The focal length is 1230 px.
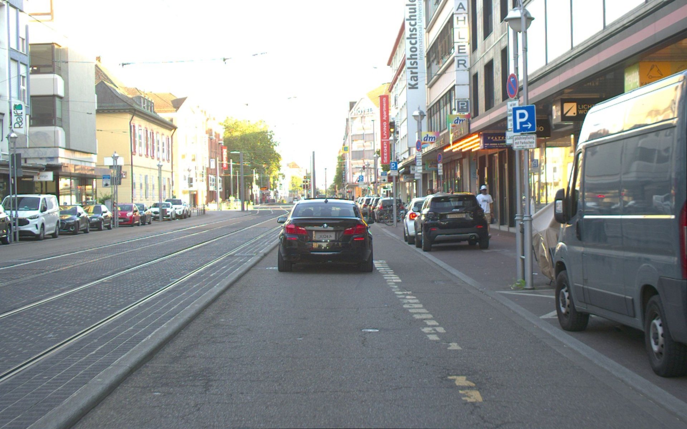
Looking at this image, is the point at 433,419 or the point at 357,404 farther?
the point at 357,404

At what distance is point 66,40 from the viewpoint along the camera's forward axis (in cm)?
7578

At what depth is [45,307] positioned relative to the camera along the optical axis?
54.1 feet

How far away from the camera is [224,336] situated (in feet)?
43.3

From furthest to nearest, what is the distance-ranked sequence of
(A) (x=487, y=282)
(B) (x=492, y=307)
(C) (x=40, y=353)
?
(A) (x=487, y=282)
(B) (x=492, y=307)
(C) (x=40, y=353)

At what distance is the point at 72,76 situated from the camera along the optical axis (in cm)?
7757

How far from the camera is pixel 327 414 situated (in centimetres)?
843

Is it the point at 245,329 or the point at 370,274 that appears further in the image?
the point at 370,274

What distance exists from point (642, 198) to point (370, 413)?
3.36 meters

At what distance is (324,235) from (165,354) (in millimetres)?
11567

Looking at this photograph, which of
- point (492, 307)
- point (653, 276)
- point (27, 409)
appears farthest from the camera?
point (492, 307)

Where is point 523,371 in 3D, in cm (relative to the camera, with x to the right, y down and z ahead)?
(158, 139, 1061)

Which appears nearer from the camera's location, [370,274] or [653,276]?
[653,276]

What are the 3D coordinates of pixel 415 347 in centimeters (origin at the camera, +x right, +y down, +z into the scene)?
(74, 136, 1221)

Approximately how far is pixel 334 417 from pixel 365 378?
5.51 feet

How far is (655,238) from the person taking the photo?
396 inches

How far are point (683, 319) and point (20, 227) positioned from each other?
41342mm

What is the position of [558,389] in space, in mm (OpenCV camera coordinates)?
(1709, 1399, 9647)

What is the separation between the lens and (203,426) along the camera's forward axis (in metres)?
8.08

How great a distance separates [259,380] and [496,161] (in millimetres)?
44741

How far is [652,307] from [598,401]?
148 centimetres

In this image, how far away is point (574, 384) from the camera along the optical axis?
9894 mm

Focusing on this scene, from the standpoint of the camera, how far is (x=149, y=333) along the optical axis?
12843 mm
